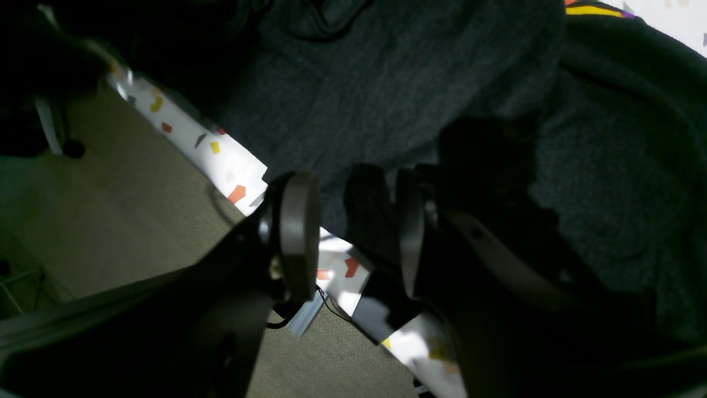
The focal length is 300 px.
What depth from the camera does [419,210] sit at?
8.7 centimetres

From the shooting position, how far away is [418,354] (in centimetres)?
17.4

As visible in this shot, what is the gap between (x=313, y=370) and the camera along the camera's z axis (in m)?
0.973

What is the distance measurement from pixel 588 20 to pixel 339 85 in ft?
0.455

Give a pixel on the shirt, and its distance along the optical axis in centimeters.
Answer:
(387, 82), 17.3 centimeters

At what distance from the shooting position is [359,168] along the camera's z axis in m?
0.180

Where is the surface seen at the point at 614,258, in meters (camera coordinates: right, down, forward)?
(0.135, 0.031, 0.155)

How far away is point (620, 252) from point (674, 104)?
80 millimetres

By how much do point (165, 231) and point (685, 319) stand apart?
1.296 meters

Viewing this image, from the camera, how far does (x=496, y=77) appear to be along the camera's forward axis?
0.164 m

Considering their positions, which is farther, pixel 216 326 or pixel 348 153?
pixel 348 153

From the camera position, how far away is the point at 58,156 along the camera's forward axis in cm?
120.1

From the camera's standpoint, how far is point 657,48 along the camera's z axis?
5.98 inches

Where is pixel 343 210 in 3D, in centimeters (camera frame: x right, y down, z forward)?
(-0.6, 0.6, 18.1)

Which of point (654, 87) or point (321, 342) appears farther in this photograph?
point (321, 342)

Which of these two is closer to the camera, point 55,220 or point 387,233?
point 387,233

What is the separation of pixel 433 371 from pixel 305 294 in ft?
0.393

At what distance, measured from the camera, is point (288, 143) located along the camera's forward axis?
187mm
